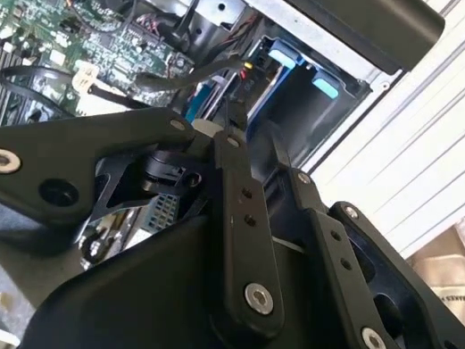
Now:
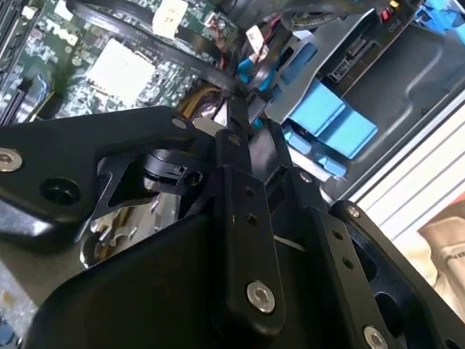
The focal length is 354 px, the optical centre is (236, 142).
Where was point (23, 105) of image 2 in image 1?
hidden
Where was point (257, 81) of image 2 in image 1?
hidden
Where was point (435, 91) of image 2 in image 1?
[323, 134]
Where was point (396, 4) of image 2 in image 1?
[251, 67]
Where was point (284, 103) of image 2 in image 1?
hidden
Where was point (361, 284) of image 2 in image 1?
on the gripper
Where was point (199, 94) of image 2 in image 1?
hidden
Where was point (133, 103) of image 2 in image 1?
hidden
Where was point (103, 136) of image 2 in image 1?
on the gripper
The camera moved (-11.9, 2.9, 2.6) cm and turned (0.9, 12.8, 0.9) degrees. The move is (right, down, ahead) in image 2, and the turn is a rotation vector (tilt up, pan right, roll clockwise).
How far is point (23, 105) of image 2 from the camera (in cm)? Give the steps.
In image 1: hidden, so can't triangulate
Depth by eye ≈ 30.8 cm
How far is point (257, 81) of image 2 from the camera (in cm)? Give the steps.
In image 1: hidden, so can't triangulate
Depth by eye ≈ 22.6 cm
